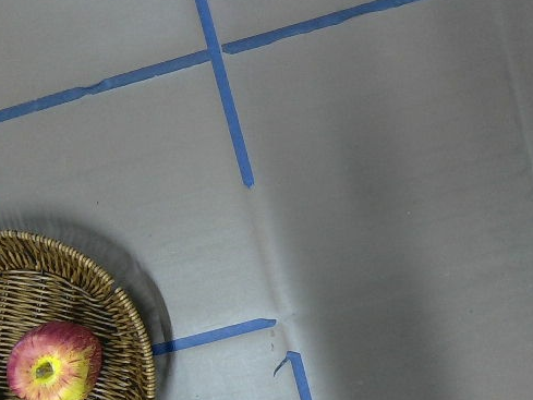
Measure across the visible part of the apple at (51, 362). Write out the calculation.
Physical size ≈ 6.5 cm
Edge pixels: (16, 345), (93, 382)
Size in pixels = √((93 − 16)² + (382 − 345)²) = 85 px
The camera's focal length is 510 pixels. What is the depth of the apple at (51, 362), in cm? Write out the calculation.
Distance = focal length × physical size ÷ size in pixels = 510 × 6.5 ÷ 85 = 39.0 cm
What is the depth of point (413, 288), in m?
0.44
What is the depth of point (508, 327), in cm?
44.2
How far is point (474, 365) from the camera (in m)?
0.45
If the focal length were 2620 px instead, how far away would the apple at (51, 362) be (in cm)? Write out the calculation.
Distance = focal length × physical size ÷ size in pixels = 2620 × 6.5 ÷ 85 = 200.4 cm
